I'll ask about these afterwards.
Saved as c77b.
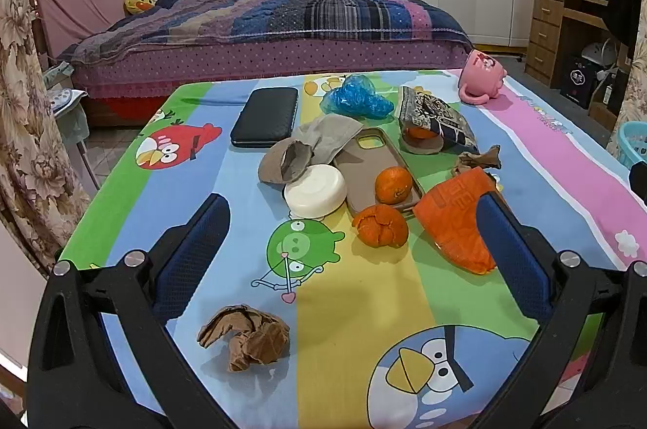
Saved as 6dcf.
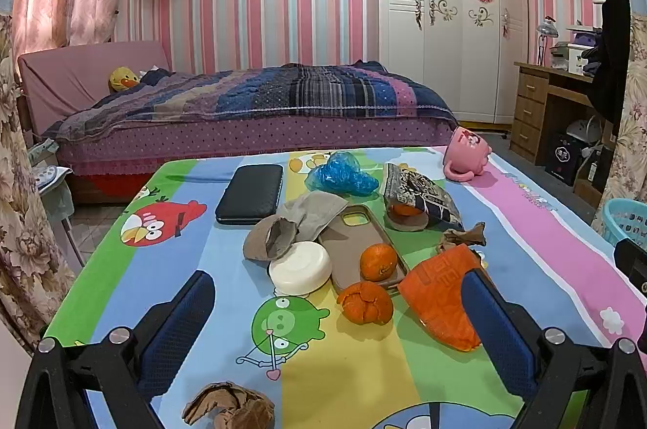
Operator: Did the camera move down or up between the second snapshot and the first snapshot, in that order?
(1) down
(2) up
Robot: (1)
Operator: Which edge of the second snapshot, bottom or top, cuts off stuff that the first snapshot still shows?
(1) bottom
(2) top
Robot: (1)
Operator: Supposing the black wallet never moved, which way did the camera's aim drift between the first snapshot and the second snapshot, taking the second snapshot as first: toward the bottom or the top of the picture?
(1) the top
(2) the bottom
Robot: (2)
